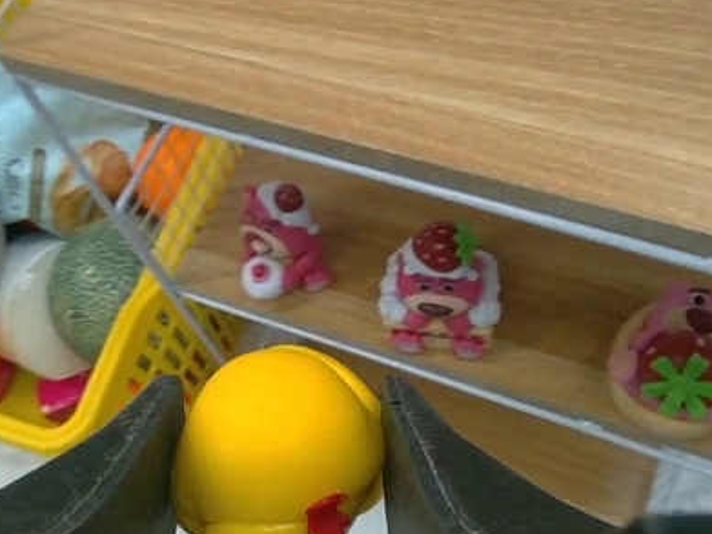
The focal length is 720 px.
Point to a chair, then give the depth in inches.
No chair in view, so I can't say.
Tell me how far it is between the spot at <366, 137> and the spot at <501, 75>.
roughly 1.6 inches
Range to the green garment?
The camera can't see the green garment from here.
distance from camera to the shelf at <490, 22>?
The shelf at <490, 22> sits about 8.1 inches away.
